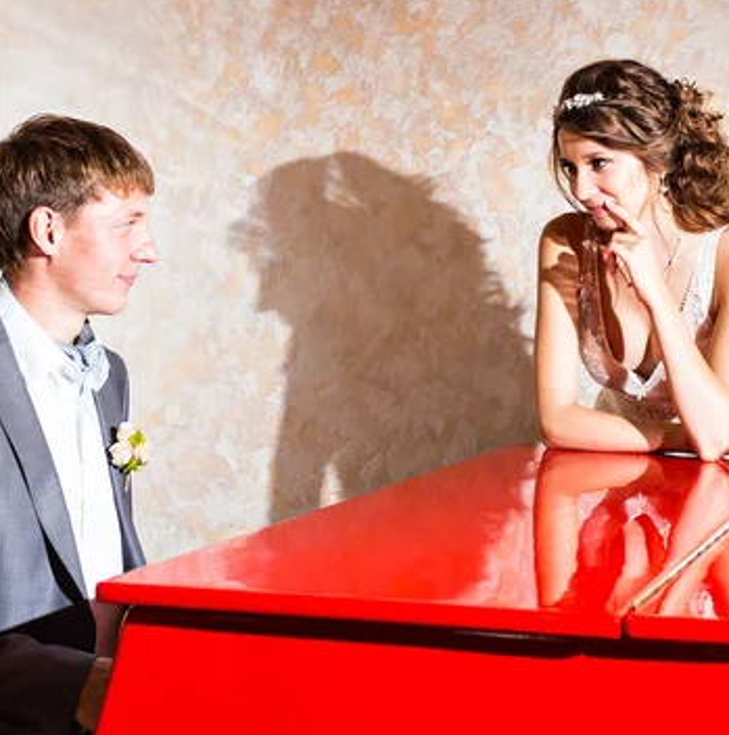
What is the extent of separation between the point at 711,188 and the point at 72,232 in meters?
1.43

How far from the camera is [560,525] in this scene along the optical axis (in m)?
2.05

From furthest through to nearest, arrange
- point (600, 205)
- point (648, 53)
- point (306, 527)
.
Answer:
1. point (648, 53)
2. point (600, 205)
3. point (306, 527)

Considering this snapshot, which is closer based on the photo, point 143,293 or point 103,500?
point 103,500

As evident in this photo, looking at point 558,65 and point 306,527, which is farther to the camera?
point 558,65

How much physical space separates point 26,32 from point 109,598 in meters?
2.73

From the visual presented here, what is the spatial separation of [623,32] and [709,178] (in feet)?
1.87

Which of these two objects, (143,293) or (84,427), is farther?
(143,293)

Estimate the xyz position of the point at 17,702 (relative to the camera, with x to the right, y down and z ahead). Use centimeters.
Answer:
(-39, 38, 189)

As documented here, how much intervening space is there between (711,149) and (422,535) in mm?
1525

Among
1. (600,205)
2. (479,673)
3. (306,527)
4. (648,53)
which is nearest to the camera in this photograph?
(479,673)

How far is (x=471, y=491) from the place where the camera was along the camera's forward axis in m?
2.43

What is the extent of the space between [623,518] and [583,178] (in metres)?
1.14

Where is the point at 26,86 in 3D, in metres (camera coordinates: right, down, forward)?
(-0.83, -0.69, 4.06)

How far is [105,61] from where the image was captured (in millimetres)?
4006

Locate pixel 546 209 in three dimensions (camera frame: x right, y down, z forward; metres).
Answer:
(0.41, -0.35, 3.70)

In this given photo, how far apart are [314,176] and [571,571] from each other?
7.49ft

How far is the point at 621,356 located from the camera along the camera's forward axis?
130 inches

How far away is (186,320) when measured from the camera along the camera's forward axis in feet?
13.1

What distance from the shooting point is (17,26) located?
4058mm

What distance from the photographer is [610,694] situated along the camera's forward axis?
4.92 ft

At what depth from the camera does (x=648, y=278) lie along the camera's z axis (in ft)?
9.75

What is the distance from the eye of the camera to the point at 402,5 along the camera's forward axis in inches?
148
